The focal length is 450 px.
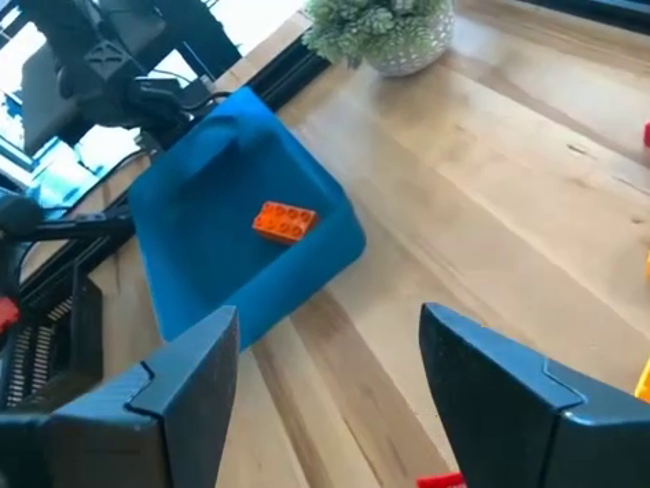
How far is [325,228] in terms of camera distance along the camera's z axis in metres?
0.338

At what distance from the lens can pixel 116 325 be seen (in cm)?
49.4

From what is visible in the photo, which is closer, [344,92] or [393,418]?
[393,418]

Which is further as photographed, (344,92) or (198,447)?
(344,92)

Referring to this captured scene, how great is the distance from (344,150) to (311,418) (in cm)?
26.6

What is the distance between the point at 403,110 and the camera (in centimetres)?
45.6

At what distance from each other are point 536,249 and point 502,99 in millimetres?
155

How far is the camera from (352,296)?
36.8 cm

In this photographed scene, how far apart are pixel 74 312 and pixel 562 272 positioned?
463 mm

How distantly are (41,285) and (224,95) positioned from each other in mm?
345

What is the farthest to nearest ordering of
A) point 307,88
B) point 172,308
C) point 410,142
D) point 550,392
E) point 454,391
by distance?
point 307,88, point 410,142, point 172,308, point 454,391, point 550,392

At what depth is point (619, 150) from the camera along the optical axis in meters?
0.329

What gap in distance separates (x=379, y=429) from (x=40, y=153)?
83.8cm

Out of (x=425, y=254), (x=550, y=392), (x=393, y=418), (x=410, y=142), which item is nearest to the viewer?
(x=550, y=392)

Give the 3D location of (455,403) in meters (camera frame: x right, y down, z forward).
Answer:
(0.025, 0.031, 0.089)

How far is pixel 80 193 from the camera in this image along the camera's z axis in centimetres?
70.1

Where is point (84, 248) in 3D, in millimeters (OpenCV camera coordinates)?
(-329, 5, 585)

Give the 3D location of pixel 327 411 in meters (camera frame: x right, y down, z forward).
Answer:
(0.001, 0.122, 0.326)

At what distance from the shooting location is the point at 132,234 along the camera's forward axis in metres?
0.575

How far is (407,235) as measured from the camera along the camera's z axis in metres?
0.374

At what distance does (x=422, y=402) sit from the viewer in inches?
11.82

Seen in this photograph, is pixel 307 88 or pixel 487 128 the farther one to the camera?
pixel 307 88

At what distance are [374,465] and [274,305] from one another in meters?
0.141
